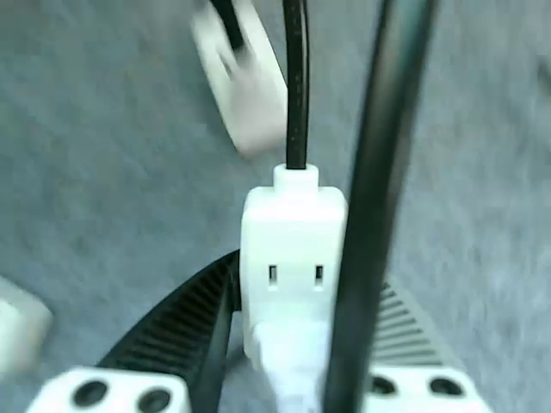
For the log: distance between the spot at pixel (x=159, y=188) and the white socket at pixel (x=293, y=268)?
(a) 34.5 centimeters
(b) 15.2 centimeters
(c) 22.9 centimeters
(d) 10.1 centimeters
d
From the camera's viewpoint, is the spot at pixel (x=488, y=379) closer in than the white socket at pixel (x=293, y=268)?
(a) No
(b) Yes
a
From the camera, how far is the spot at pixel (x=159, y=188)?
(a) 17.8 centimeters
(b) 4.3 centimeters
(c) 36.2 centimeters
(d) 8.8 centimeters
a
distance camera the spot at pixel (x=549, y=100)
(a) 17.1 centimeters
(b) 36.6 centimeters
(c) 8.0 centimeters
a
Please estimate how far the spot at pixel (x=488, y=379) lies from the spot at pixel (x=549, y=100).
(a) 8.6 centimeters
(b) 13.0 centimeters
b
Estimate depth: the spot at pixel (x=484, y=317).
(a) 10.5 centimeters
(b) 18.0 centimeters
(c) 30.8 centimeters
(d) 52.8 centimeters
b
Find the distance between the spot at pixel (x=484, y=175) and the camera.
(a) 10.4 centimeters
(b) 6.1 centimeters
(c) 29.8 centimeters
(d) 17.6 centimeters
d
